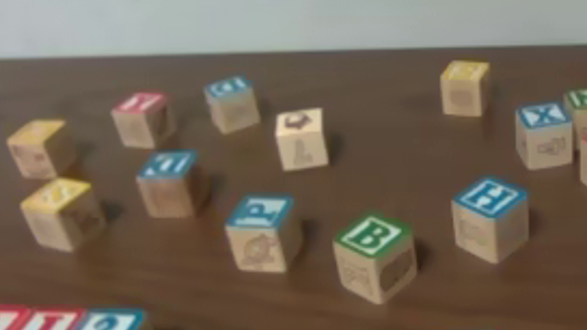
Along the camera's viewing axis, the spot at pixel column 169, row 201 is 0.455 m out.
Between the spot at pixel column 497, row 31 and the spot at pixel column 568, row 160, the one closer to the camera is the spot at pixel column 568, row 160.
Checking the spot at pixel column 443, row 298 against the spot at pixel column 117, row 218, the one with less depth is the spot at pixel column 443, row 298.
